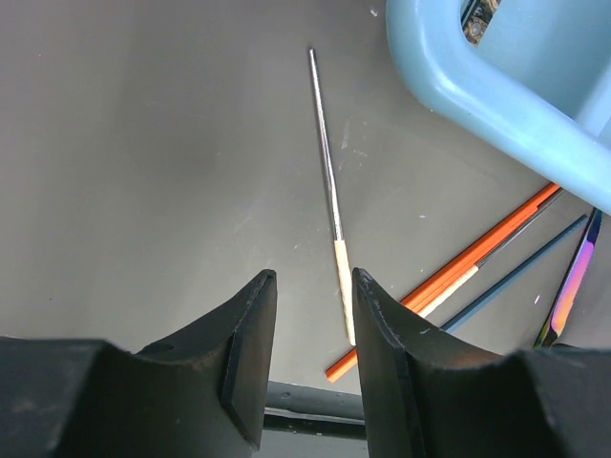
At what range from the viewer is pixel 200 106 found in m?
0.178

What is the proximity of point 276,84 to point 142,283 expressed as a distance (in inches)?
5.02

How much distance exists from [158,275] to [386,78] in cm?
16.3

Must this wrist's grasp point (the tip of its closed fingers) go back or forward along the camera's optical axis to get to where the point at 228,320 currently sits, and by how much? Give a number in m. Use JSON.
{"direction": "back", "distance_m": 0.057}

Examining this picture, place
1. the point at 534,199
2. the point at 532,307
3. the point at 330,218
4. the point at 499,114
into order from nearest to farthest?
the point at 499,114 < the point at 330,218 < the point at 534,199 < the point at 532,307

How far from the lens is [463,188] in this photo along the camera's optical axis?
23.9 cm

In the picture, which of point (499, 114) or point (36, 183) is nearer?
point (499, 114)

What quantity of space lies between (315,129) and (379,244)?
0.084 metres

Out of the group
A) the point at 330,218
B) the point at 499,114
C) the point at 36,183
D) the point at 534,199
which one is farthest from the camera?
the point at 534,199

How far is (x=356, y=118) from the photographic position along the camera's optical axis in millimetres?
202

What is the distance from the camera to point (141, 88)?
6.64 inches

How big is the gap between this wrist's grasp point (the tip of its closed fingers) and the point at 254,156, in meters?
0.079

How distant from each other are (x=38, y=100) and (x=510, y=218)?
278 millimetres

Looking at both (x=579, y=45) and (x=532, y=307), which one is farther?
(x=532, y=307)

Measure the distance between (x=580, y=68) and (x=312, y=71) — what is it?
132 millimetres

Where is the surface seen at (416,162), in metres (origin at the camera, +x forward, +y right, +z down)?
(0.222, 0.063, -0.040)

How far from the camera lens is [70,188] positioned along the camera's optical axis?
0.176m

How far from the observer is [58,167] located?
0.171 meters

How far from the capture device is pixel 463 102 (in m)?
0.114

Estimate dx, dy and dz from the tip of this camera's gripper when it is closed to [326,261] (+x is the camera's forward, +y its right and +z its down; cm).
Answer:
(8.1, 0.9, 0.1)

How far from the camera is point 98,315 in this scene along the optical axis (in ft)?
0.665

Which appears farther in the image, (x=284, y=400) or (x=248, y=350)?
(x=284, y=400)

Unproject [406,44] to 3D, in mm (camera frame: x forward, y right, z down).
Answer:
(105, 27, -53)

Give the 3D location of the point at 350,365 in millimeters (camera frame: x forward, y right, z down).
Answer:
(264, 29, 97)

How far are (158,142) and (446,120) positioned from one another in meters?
0.159

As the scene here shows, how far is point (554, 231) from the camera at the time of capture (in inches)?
10.84

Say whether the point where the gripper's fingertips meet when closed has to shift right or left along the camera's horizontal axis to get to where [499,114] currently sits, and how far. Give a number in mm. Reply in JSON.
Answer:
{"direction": "right", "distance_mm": 60}
